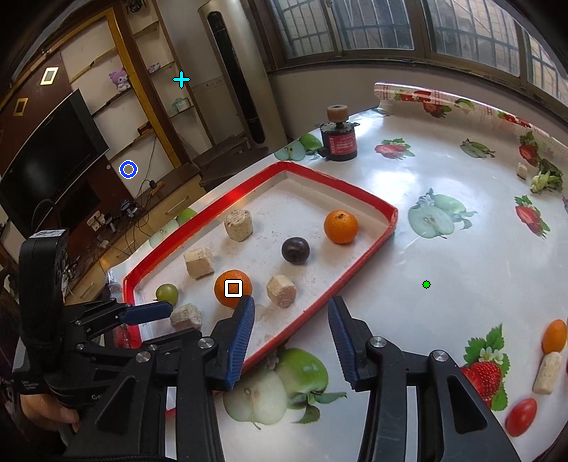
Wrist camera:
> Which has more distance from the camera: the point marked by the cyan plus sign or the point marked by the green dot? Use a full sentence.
Between the point marked by the green dot and the point marked by the cyan plus sign, the more distant from the lens is the point marked by the cyan plus sign.
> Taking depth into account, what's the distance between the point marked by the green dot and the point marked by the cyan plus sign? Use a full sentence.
The point marked by the cyan plus sign lies at a distance from the point marked by the green dot of about 207.9 centimetres.
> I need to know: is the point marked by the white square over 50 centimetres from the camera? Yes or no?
no
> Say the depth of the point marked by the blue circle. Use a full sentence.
The point marked by the blue circle sits 149.4 centimetres from the camera.
